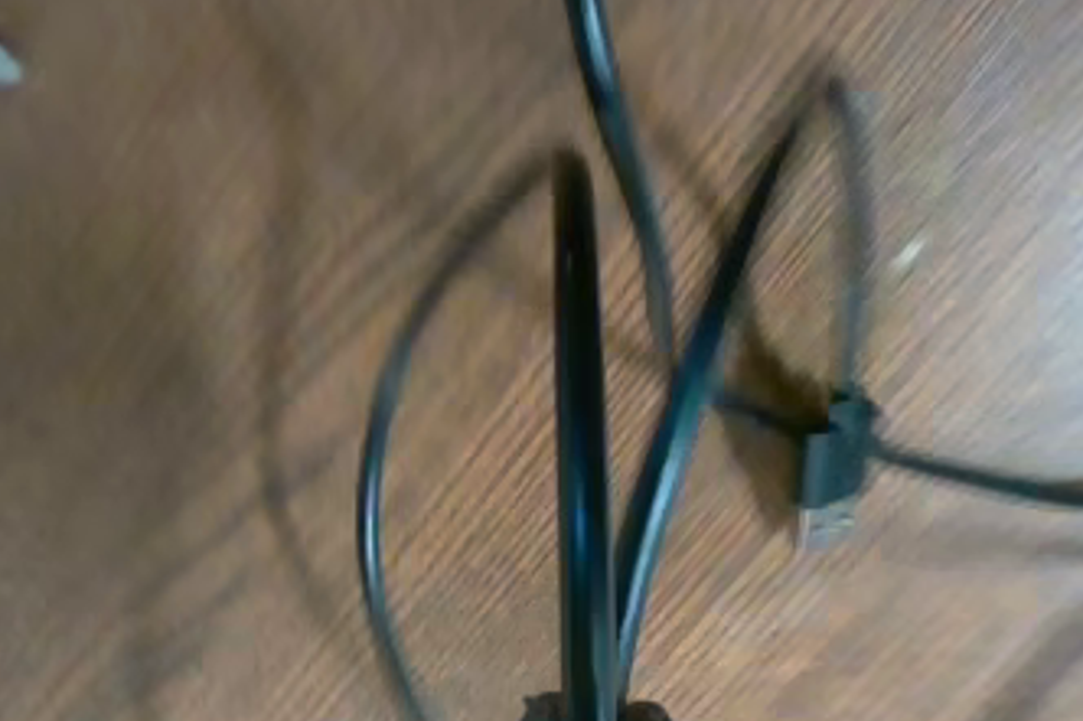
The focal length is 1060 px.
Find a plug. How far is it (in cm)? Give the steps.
Position in the image: (839, 445)
Edges: (819, 545), (844, 394)
Apparent span = √((844 − 819)² + (545 − 394)²) = 153 px
Real span ≈ 3.1 cm
Distance = focal length × real span / apparent span = 1060 × 3.1 / 153 = 21.5 cm
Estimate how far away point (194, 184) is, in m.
0.20
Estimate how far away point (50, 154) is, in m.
0.20
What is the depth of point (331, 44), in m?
0.20
